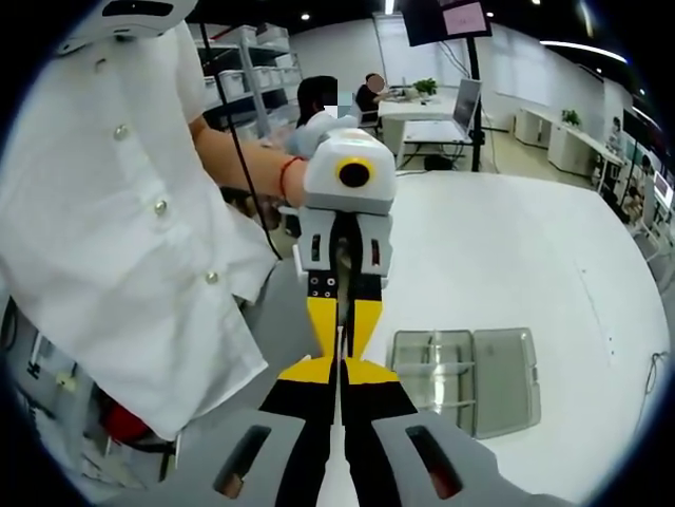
Query: does pixel (427, 281) sit further than 30 inches away from the lens
Return a boolean.
Result: false
Query: Find out if pixel (314, 349) is farther than 30 inches from the camera
Return a boolean.
Result: false
Query: From where this photo was taken, how far away is pixel (503, 160)? Round it.
Result: 90 inches
Query: Distance of pixel (363, 316) from the lens? Round it.
Result: 6 inches
Query: i need the depth for pixel (379, 334)
Round it.
Result: 14 inches
Query: Could you estimate how far pixel (373, 297) is from the camera? Round it.
Result: 6 inches
